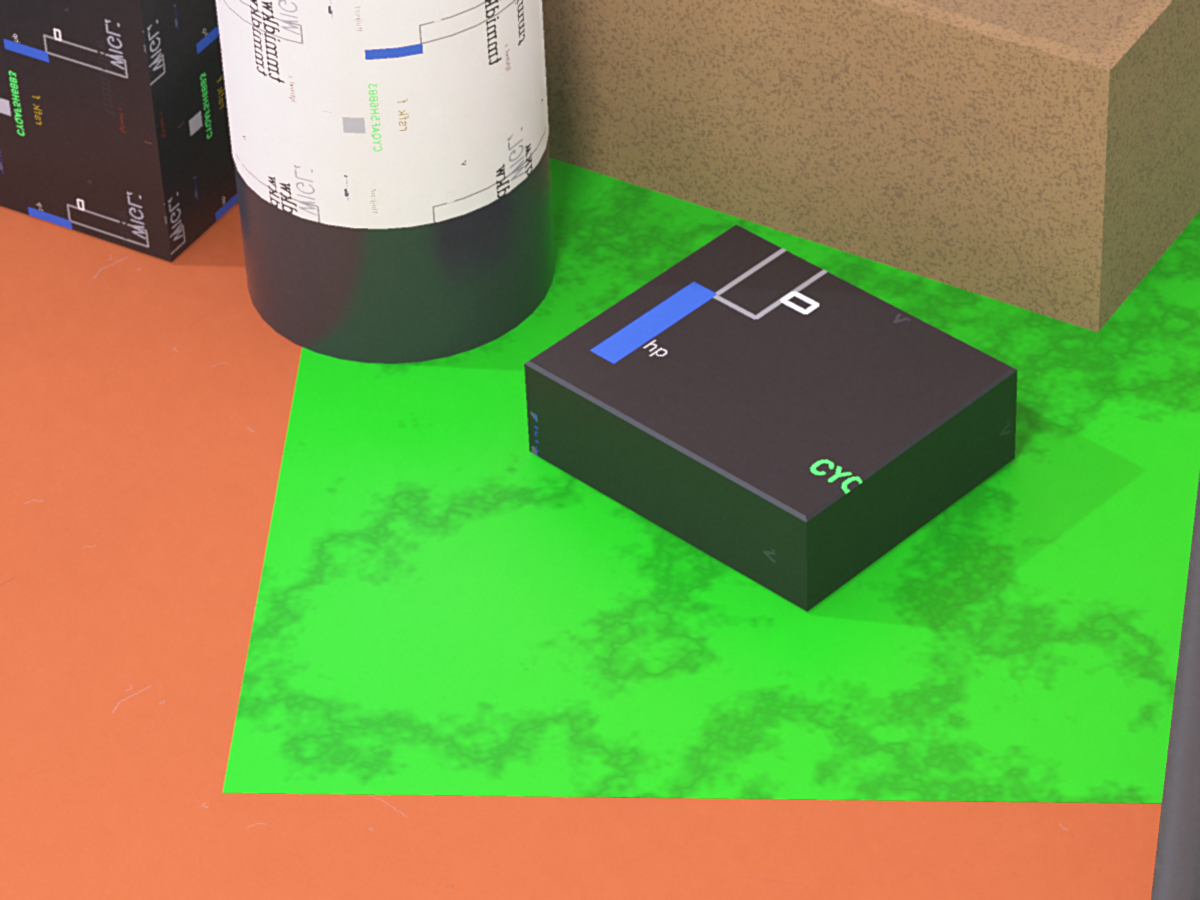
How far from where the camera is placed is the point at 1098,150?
1010 millimetres

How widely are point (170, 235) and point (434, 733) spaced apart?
0.620 feet

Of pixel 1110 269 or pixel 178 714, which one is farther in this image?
pixel 1110 269

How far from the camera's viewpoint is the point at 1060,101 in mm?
1008

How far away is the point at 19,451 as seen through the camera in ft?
3.351

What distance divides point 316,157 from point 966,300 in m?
0.164

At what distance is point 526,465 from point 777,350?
0.065 m

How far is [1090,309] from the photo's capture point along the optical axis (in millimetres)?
1039

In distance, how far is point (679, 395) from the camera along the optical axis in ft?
3.228

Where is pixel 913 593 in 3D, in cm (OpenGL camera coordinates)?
(7.0, -3.2, -96.9)

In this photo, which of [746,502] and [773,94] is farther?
[773,94]

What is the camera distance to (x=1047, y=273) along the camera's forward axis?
40.94 inches

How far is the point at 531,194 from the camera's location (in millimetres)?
1037

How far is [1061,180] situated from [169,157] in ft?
0.713

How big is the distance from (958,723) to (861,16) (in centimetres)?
18.5

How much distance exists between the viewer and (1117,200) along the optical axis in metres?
1.026

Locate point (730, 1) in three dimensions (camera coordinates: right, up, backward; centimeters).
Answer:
(3.1, 10.8, -104.5)

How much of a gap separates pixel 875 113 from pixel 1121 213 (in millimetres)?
63

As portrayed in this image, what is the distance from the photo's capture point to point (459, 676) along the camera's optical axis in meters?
0.953

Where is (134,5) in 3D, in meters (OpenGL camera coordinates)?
(-0.110, 0.105, -1.031)

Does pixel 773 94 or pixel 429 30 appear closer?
pixel 429 30
